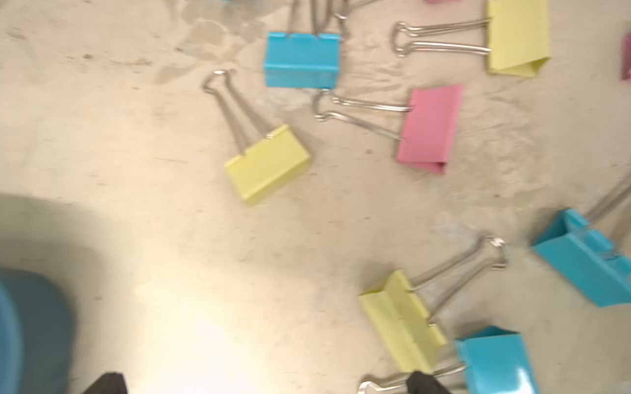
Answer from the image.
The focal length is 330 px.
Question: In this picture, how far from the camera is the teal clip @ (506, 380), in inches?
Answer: The teal clip @ (506, 380) sits about 8.2 in away.

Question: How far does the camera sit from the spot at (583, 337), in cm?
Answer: Around 23.6 cm.

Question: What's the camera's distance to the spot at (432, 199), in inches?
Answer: The camera is 9.6 in from the spot at (432, 199).

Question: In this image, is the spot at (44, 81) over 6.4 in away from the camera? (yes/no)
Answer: yes

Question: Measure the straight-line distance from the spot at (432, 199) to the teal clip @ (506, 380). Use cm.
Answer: Just about 10.8 cm.

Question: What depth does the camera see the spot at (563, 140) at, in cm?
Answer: The spot at (563, 140) sits about 25.8 cm away.

